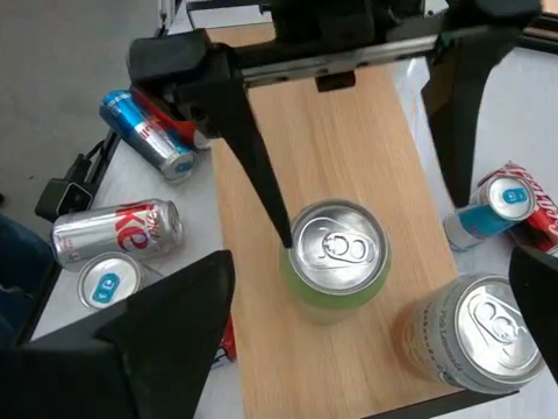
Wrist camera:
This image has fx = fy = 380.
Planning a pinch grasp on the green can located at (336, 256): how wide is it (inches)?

2.4

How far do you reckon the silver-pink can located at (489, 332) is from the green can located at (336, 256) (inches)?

3.5

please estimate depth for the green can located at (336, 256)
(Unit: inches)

7.9

